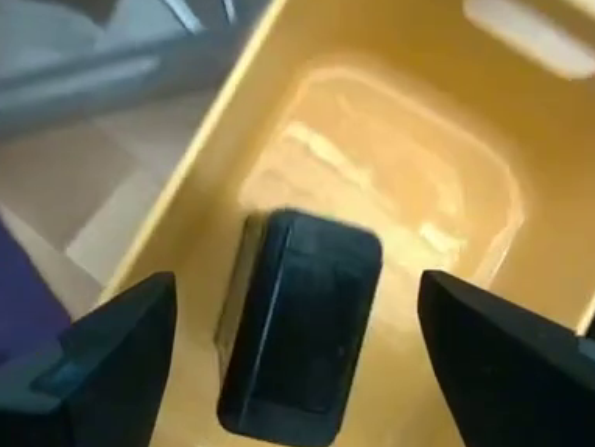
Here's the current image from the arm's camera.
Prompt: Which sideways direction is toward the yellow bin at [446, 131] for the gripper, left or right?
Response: right

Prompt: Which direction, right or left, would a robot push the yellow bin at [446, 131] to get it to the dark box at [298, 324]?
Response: left

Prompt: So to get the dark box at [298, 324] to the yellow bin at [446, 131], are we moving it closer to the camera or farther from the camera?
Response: farther

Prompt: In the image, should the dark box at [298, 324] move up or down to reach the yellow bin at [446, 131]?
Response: up

